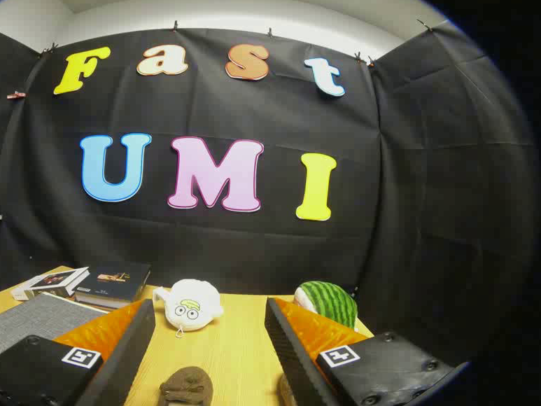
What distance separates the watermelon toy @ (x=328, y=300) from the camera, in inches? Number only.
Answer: 20.8
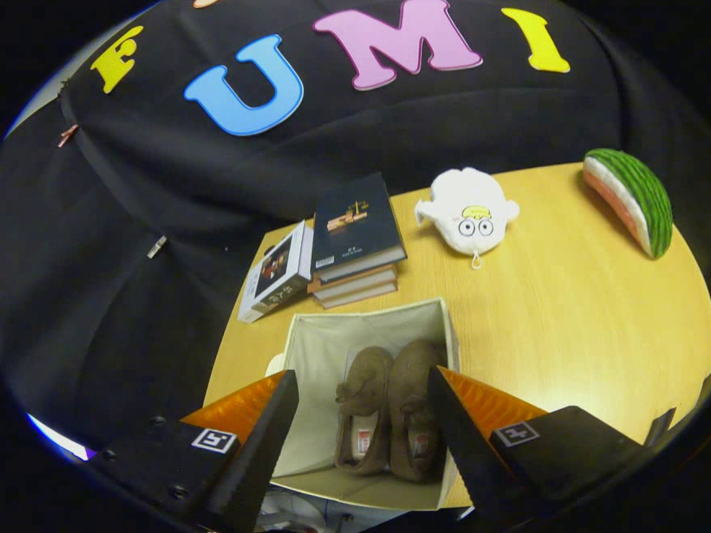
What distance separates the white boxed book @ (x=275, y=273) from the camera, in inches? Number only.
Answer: 22.6
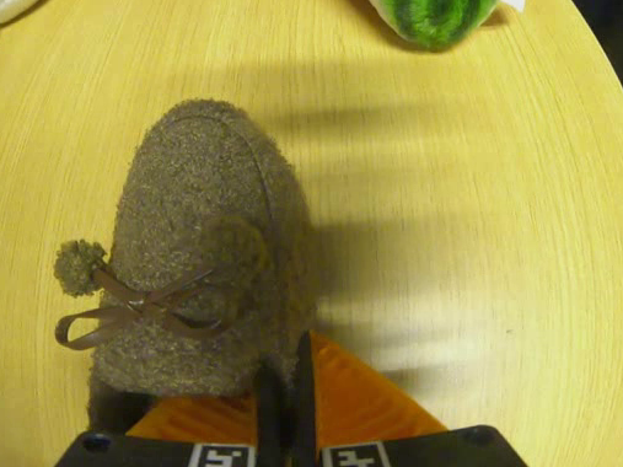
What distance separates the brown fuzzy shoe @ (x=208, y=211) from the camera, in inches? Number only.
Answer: 5.3
